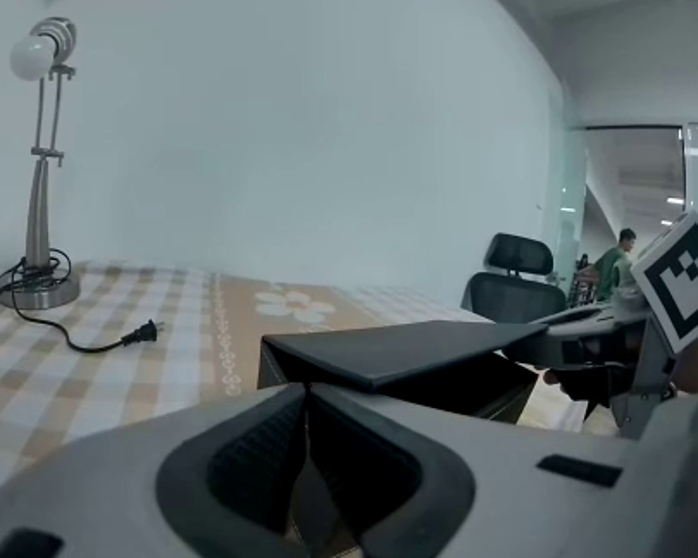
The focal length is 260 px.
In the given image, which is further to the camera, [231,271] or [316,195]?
[316,195]

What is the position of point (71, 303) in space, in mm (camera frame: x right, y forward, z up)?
(-445, 280, -52)

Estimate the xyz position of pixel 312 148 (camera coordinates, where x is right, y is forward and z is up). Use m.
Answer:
(-0.090, 0.642, 0.351)

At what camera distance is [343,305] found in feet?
1.989

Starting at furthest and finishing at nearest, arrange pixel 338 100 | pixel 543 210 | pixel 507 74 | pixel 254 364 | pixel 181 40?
pixel 543 210
pixel 507 74
pixel 338 100
pixel 181 40
pixel 254 364

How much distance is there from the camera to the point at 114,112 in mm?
365

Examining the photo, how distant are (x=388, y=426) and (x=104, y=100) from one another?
2.472 ft

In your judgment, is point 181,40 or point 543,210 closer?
point 181,40

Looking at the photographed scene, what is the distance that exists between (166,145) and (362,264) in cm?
64.2

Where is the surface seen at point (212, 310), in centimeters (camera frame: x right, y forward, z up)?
(-23.9, 42.0, -6.0)

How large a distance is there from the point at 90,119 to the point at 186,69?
0.845ft

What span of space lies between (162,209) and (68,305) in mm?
305

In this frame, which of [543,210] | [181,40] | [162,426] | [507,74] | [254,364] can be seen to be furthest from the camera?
[543,210]

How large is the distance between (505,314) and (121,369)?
4.483ft

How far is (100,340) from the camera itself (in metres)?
0.237

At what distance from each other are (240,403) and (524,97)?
6.171ft

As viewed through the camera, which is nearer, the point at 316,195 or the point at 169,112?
the point at 169,112

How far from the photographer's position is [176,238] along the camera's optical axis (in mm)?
522

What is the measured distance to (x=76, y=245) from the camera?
0.395 meters

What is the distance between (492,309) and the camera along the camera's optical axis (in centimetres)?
116.5

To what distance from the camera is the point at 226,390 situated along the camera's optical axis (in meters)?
0.242

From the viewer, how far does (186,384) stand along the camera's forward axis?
0.751 feet

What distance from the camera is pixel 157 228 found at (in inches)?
19.40
